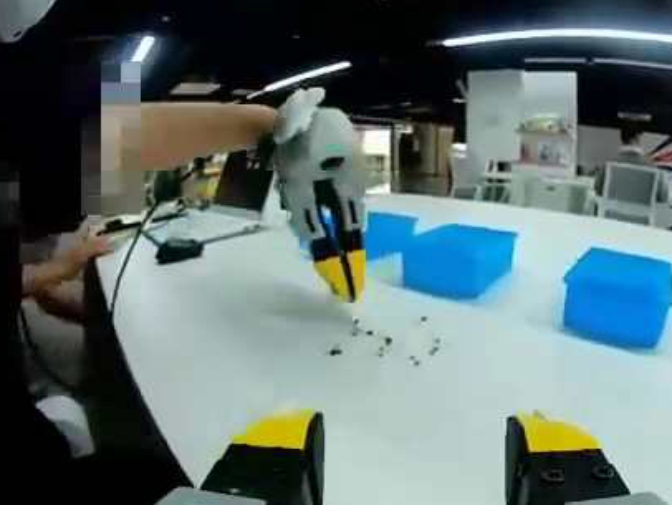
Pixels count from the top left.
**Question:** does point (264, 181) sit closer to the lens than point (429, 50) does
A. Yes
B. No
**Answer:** A. Yes

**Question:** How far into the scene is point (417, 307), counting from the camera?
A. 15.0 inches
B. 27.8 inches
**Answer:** A. 15.0 inches

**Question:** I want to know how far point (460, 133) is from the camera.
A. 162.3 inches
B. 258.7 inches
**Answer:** A. 162.3 inches

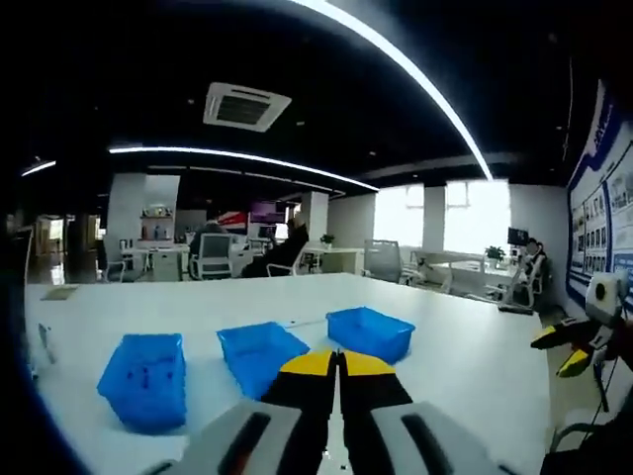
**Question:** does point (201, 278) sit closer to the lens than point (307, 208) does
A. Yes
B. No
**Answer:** A. Yes

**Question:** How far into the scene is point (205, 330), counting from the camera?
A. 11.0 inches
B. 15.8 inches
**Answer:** B. 15.8 inches

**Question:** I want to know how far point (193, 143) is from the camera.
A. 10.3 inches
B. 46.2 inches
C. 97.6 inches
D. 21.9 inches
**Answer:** C. 97.6 inches

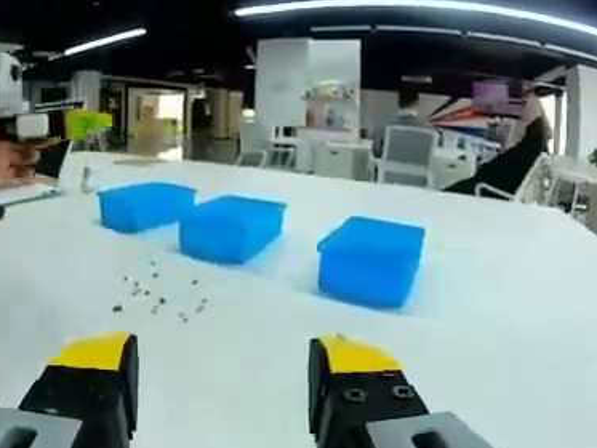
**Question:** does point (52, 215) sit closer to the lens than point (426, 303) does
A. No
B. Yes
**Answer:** A. No

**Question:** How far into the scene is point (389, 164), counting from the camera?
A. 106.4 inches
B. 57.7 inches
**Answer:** A. 106.4 inches

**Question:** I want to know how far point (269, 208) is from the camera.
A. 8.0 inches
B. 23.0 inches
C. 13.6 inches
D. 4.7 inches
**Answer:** B. 23.0 inches

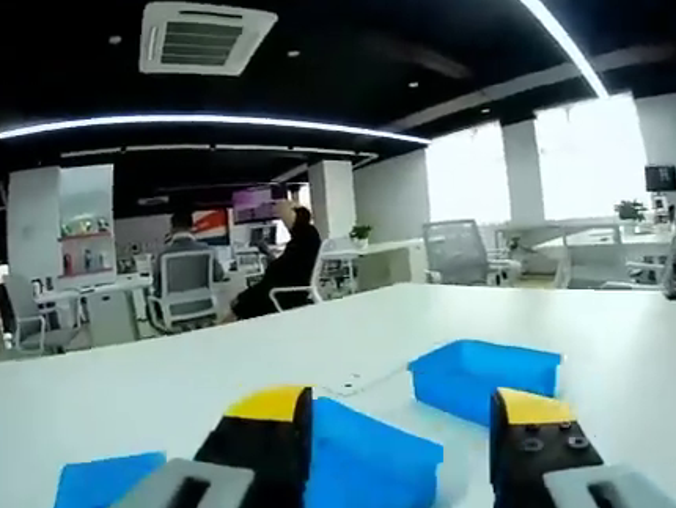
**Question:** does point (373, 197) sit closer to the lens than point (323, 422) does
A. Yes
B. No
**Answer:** B. No

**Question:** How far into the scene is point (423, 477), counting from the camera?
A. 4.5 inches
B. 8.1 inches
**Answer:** B. 8.1 inches

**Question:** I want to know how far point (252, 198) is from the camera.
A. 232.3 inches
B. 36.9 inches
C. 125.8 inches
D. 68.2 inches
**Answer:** C. 125.8 inches

